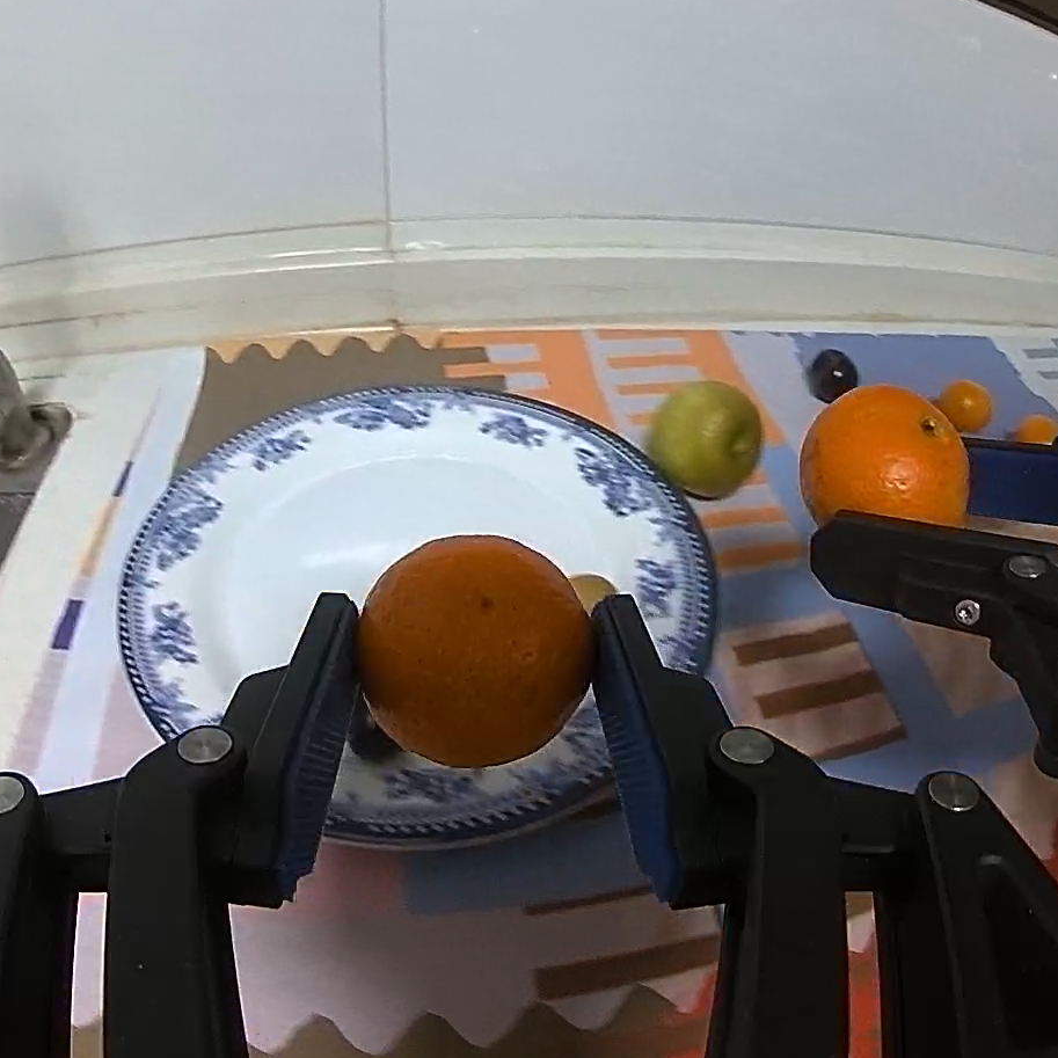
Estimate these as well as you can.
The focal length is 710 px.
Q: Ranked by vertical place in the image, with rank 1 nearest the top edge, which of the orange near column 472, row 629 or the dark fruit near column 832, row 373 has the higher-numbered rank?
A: the orange
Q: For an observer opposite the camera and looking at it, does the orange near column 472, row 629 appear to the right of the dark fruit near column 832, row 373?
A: yes
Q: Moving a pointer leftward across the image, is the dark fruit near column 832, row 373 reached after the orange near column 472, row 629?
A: no
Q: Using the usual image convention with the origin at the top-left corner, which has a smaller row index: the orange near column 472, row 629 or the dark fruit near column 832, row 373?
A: the dark fruit
